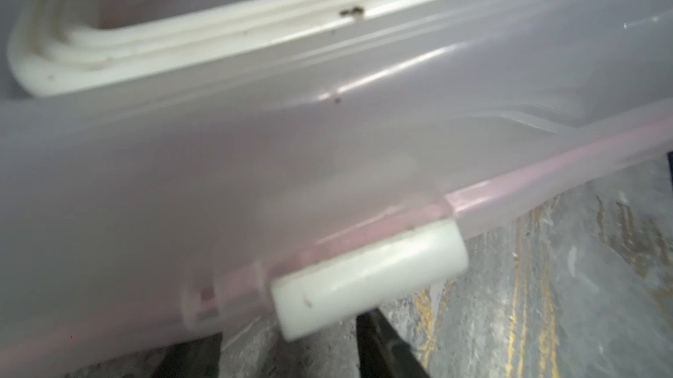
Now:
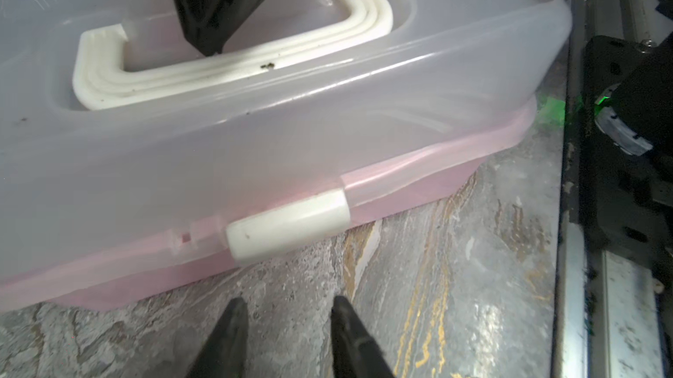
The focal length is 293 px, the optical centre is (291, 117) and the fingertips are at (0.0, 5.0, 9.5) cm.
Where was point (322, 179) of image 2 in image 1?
[416, 200]
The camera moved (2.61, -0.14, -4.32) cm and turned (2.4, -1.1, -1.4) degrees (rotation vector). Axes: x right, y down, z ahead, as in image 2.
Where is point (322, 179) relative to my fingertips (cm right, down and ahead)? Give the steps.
Same point in image 1: (416, 200)
Lens distortion: small
Corrected for the turn = (416, 200) rotated by (-2.4, 1.1, 1.4) degrees = (422, 217)
Shift in x = 422 - 322 = 100 px
Pixels from centre = 422 - 291 = 131 px
Depth = (focal length · move right - pixels from centre · move ahead) / shift = (293 · 2.61 - 131 · (-4.32)) / 100 = (764.73 - (-565.92)) / 100 = 1330.65 / 100 = 13.3 cm
Right of the camera ≈ 1.4 cm
Down from the camera ≈ 2.6 cm
Offset = (right, down, depth) - fingertips = (1.4, 2.6, 13.3) - (0.0, 5.0, 9.5) = (1.4, -2.4, 3.8) cm
Between the fingers? no
